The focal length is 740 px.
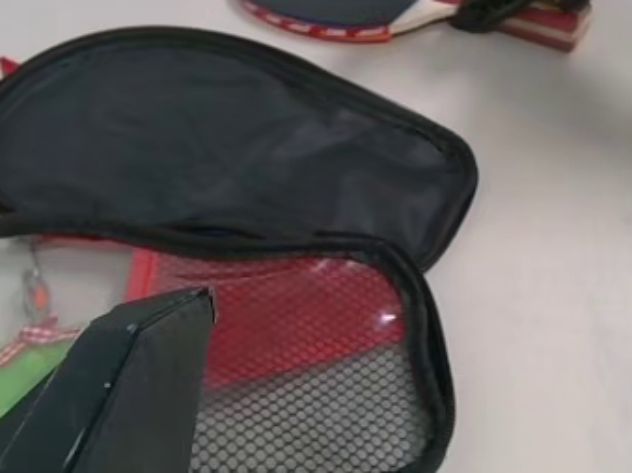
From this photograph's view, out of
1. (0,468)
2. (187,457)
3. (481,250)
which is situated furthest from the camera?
(481,250)

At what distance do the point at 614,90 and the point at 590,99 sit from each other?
1.9 centimetres

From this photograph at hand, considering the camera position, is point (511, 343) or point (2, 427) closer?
point (2, 427)

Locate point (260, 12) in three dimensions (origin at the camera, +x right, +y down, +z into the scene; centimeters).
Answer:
(-3.6, -14.7, 48.8)

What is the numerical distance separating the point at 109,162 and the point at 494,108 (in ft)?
0.680

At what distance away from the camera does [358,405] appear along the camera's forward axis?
255 millimetres

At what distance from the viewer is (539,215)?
33.8cm

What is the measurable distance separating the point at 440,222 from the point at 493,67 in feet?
0.490

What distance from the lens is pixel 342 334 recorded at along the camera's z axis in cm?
27.8

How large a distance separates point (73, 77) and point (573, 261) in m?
0.292

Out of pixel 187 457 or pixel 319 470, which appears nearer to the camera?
pixel 187 457

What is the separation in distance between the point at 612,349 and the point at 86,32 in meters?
0.378

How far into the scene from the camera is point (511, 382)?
269 mm

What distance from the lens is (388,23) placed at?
46.2 cm

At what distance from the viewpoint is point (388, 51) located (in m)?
0.459

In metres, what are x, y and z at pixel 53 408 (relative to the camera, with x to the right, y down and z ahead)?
(-0.024, 0.016, 0.069)

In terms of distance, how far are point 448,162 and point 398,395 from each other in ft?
0.479

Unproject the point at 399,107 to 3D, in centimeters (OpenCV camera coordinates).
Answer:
(4.6, -7.0, 39.8)

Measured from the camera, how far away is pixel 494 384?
0.886 ft

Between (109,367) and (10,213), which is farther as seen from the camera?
(10,213)

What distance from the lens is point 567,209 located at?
34.0cm

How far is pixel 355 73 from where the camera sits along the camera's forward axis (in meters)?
0.440

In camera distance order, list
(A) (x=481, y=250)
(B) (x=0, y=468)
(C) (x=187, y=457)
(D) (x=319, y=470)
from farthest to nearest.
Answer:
(A) (x=481, y=250), (D) (x=319, y=470), (C) (x=187, y=457), (B) (x=0, y=468)
